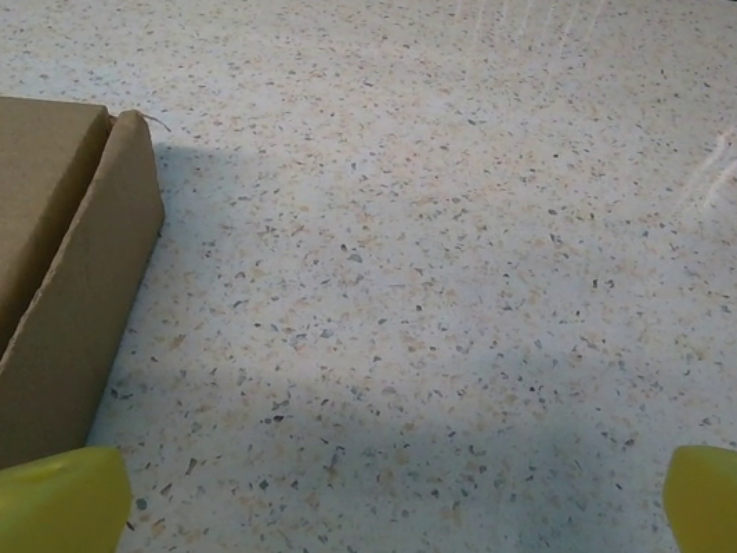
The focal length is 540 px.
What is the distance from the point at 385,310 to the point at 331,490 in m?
0.065

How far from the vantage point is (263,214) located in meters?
0.219

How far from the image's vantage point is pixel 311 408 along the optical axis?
0.559 ft

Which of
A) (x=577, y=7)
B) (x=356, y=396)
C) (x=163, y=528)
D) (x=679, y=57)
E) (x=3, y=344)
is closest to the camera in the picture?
(x=3, y=344)

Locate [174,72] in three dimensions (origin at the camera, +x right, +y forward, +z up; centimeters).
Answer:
(-9.8, 27.5, 10.3)

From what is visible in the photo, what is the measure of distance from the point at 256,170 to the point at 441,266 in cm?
9.1

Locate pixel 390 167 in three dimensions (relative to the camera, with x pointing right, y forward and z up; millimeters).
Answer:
(10, 242, 49)

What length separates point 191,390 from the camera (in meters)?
0.171

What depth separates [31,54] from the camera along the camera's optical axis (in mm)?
275

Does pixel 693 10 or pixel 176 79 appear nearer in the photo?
pixel 176 79

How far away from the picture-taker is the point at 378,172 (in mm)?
240

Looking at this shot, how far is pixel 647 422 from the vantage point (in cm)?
17.5

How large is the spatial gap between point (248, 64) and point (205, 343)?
16.9 centimetres

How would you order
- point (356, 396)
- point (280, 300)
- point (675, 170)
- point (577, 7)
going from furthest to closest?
1. point (577, 7)
2. point (675, 170)
3. point (280, 300)
4. point (356, 396)

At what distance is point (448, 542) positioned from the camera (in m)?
0.149

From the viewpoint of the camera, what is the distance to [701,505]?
0.269ft

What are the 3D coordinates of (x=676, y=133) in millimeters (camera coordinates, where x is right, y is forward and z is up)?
(162, 276, 75)

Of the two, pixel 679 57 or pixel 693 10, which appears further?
pixel 693 10

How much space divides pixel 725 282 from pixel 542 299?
8.1cm

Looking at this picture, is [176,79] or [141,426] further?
[176,79]

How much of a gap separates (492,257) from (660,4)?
28.6 cm

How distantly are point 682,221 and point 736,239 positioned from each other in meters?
0.024

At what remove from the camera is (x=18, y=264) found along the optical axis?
134mm
